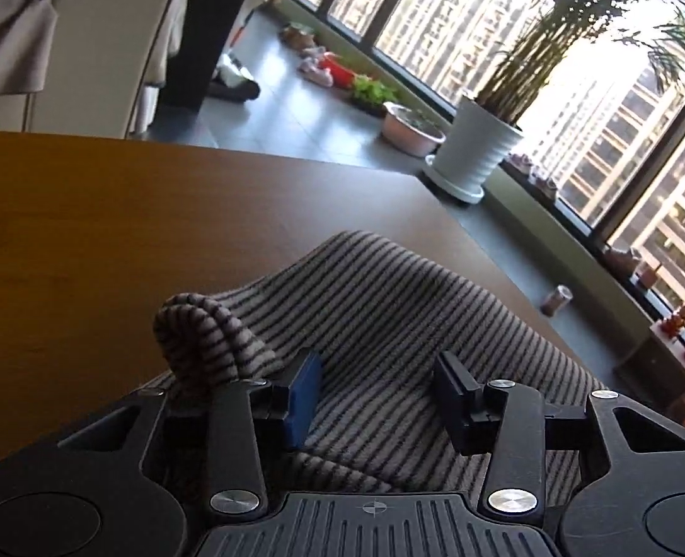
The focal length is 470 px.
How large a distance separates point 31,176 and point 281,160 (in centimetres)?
18.9

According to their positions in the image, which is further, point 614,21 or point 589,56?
point 589,56

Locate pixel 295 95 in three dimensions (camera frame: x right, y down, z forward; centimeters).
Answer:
(-23.1, -85.8, 210.4)

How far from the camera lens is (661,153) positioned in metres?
1.538

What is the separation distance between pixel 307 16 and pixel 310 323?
361.5cm

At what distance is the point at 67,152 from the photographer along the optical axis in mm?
238

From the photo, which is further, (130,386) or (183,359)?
(130,386)

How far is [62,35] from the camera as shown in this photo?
24.61 inches

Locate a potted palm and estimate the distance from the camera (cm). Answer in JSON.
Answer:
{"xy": [471, 150], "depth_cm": 182.7}

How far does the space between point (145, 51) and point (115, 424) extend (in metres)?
0.860

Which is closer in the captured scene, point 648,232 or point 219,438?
point 219,438

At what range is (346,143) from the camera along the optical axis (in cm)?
193.4

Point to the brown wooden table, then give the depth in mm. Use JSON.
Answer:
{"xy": [24, 243], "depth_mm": 180}

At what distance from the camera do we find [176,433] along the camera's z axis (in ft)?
0.291

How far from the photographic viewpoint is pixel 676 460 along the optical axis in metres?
0.059

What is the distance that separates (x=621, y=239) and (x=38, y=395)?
207.2 cm

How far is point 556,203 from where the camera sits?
1921mm

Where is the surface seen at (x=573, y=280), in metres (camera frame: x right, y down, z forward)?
(0.970, 0.017, 1.822)

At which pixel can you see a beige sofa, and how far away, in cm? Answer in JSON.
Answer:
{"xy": [106, 23], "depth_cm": 66.0}

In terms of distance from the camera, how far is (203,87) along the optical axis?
1.415m
